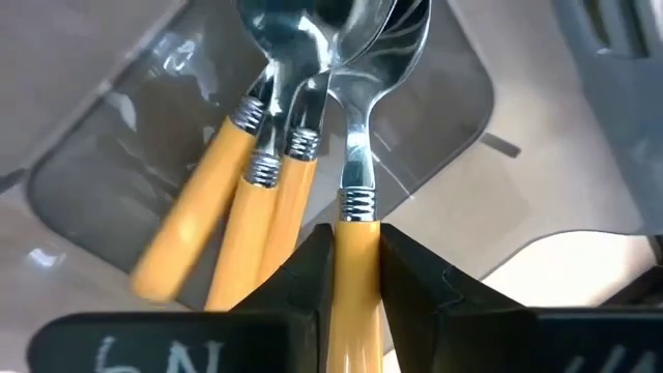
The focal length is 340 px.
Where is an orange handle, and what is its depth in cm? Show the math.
Position in the image: (169, 258)
Opposite edges: (146, 297), (243, 132)
Apparent span = √((243 − 146)² + (297 − 132)²) = 191 px
True span ≈ 7.4 cm
Depth = focal length × true span / apparent span = 340 × 7.4 / 191 = 13.2 cm
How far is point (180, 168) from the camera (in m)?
0.142
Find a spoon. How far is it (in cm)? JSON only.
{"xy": [365, 81], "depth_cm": 10.4}
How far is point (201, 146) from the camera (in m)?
0.140
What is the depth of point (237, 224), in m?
0.121
